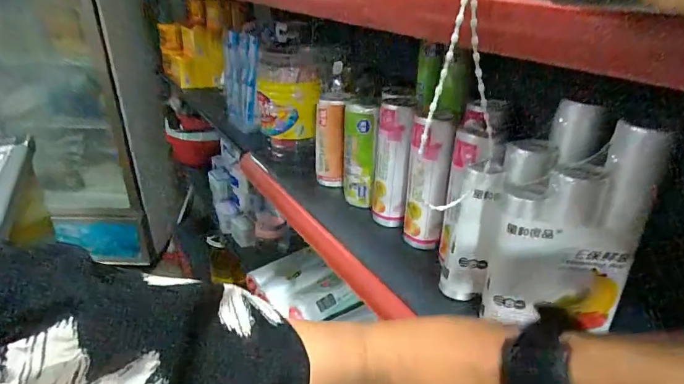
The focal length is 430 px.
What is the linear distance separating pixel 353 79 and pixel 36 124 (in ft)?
4.681

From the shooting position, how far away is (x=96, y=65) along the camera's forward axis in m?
1.489

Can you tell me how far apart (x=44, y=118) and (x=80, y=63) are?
1.084ft

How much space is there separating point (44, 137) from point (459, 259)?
6.045 ft

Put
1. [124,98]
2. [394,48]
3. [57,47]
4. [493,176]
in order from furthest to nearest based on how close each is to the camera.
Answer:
[124,98], [57,47], [394,48], [493,176]

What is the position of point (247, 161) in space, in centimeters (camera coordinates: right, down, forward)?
(-20.6, -6.7, 92.8)

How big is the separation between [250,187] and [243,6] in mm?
551

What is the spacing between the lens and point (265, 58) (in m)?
1.002

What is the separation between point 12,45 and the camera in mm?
1520

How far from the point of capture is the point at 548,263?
44.1 cm

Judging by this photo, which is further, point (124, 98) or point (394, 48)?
point (124, 98)

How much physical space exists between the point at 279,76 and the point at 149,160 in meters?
1.119

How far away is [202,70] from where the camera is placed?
1.537 m

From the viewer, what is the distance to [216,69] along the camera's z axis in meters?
1.473

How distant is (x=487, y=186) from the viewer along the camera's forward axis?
486mm

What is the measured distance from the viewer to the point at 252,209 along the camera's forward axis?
1464mm

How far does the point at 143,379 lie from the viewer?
162 mm

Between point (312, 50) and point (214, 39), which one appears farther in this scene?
point (214, 39)

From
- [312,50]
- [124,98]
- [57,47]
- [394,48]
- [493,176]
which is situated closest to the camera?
[493,176]

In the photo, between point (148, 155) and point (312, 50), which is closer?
point (312, 50)

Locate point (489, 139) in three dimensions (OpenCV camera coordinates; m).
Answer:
(0.175, -0.062, 0.504)

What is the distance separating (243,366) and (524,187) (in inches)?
13.28

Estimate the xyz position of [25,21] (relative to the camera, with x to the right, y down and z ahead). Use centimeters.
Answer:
(-107.1, -57.6, 143.8)
